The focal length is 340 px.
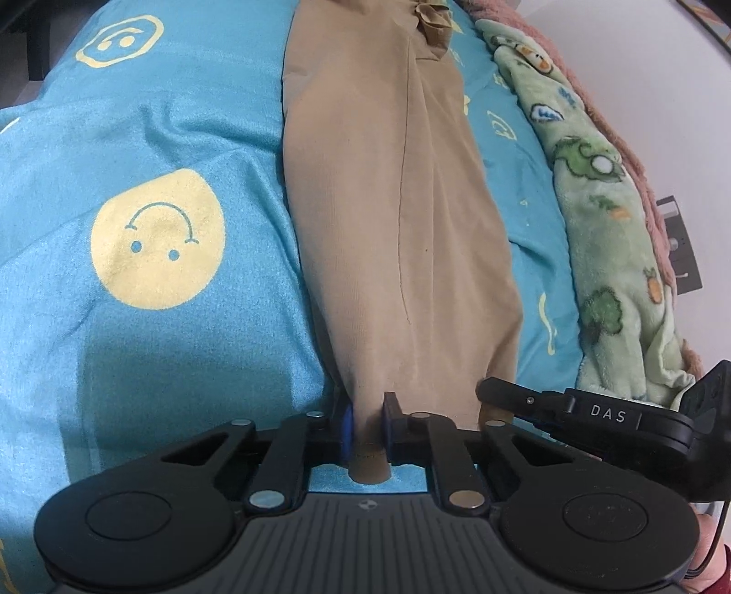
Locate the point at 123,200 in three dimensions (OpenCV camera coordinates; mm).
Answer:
(-118, -57, 126)

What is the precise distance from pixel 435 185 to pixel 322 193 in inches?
4.19

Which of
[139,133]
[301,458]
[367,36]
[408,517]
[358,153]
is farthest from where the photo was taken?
[367,36]

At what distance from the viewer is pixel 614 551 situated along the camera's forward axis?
1.43 inches

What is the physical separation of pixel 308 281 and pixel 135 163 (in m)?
0.12

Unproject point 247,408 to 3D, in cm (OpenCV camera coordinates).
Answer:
(-5.6, 4.1, 14.9)

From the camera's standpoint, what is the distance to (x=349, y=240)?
0.17 meters

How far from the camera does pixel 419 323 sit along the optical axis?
19.5 centimetres

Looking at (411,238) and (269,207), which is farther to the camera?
(411,238)

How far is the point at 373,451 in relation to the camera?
0.14 metres

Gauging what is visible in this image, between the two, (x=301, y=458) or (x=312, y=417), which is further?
(x=312, y=417)

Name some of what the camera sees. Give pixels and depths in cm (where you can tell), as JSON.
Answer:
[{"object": "green patterned blanket", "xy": [608, 238], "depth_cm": 43.0}, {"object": "socket", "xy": [681, 256]}, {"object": "blue bedspread", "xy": [160, 114], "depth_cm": 13.9}]

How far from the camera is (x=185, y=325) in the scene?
0.462ft

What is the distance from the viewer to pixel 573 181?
0.52 metres

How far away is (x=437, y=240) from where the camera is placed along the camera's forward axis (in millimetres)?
232

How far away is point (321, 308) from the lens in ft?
0.54

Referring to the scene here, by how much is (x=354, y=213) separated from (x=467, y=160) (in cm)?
17.1

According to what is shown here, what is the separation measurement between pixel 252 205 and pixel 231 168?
2.5 centimetres
